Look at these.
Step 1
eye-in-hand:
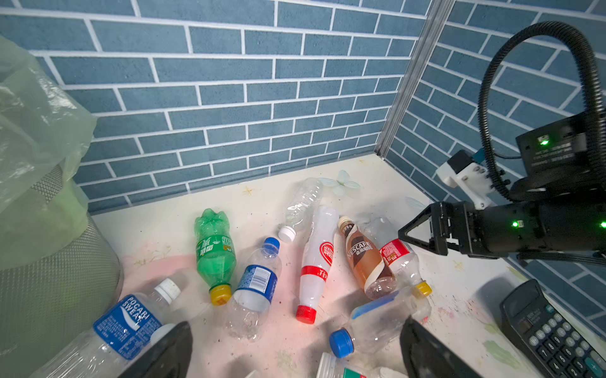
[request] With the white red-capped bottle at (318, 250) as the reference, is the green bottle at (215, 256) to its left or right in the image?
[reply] Left
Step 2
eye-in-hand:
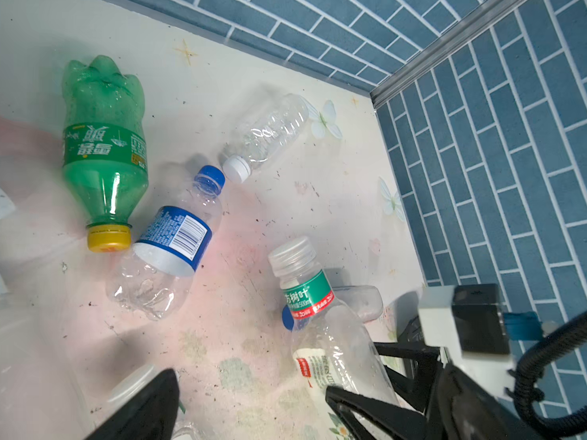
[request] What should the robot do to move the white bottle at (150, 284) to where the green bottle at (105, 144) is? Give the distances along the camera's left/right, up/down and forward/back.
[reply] Left 1 inch, up 4 inches, back 1 inch
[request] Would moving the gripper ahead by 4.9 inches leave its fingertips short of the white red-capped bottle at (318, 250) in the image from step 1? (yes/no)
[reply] Yes
